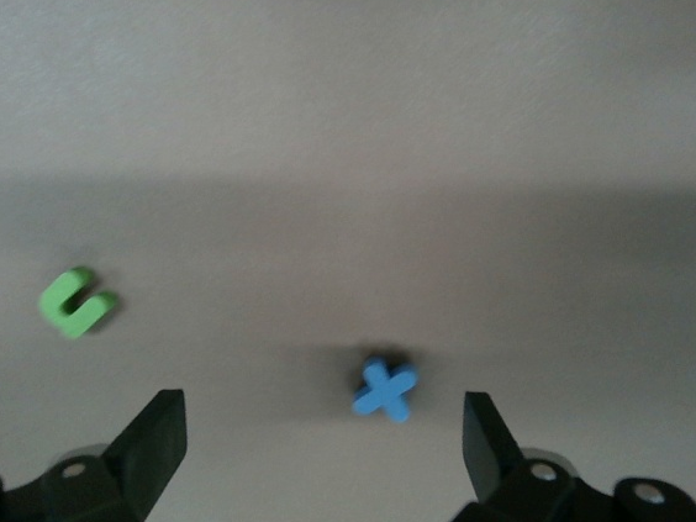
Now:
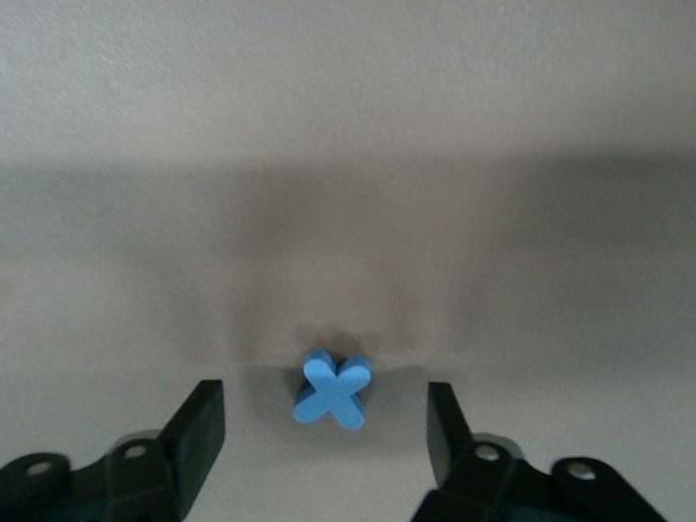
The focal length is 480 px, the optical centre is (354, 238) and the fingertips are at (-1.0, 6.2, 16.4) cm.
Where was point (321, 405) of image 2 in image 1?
[376, 399]
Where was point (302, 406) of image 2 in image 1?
[361, 401]
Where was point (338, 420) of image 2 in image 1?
[388, 412]
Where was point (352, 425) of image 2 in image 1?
[399, 417]
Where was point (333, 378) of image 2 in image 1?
[386, 378]
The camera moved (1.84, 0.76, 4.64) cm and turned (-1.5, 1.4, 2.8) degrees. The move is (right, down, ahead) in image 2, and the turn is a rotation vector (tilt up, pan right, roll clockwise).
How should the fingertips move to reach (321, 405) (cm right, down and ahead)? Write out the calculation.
Same point in image 1: (376, 399)
Lens distortion: small
With the camera's turn undone = (376, 399) rotated by (1.5, -1.4, -2.8) degrees = (372, 384)
Shift in x = 372 - 321 = 51 px
Pixels from centre = 372 - 354 = 18 px
Depth = (focal length × move right - pixels from centre × move ahead) / shift = (480 × 1.84 - 18 × 4.64) / 51 = (883.2 - 83.52) / 51 = 799.68 / 51 = 15.7 cm
Right of the camera = (x - centre x) × depth / focal length = (321 - 354) × 15.7 / 480 = -1.1 cm
Down from the camera = (y - centre y) × depth / focal length = (405 - 238) × 15.7 / 480 = 5.5 cm
Offset = (right, down, depth) - fingertips = (-1.1, 5.5, 15.7) - (-1.0, 6.2, 16.4) = (-0.1, -0.7, -0.7) cm
Is that point where the fingertips would close? yes
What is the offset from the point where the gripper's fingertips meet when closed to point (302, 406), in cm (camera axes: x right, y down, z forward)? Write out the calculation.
Same point in image 1: (361, 401)
Lens distortion: small
With the camera's turn undone = (361, 401) rotated by (1.5, -1.4, -2.8) degrees = (357, 387)
Shift in x = 357 - 302 = 55 px
Pixels from centre = 357 - 354 = 3 px
Depth = (focal length × move right - pixels from centre × move ahead) / shift = (480 × 1.84 - 3 × 4.64) / 55 = (883.2 - 13.92) / 55 = 869.28 / 55 = 15.8 cm
Right of the camera = (x - centre x) × depth / focal length = (302 - 354) × 15.8 / 480 = -1.7 cm
Down from the camera = (y - centre y) × depth / focal length = (406 - 238) × 15.8 / 480 = 5.5 cm
Offset = (right, down, depth) - fingertips = (-1.7, 5.5, 15.8) - (-1.0, 6.2, 16.4) = (-0.7, -0.7, -0.6) cm
Is that point where the fingertips would close? yes
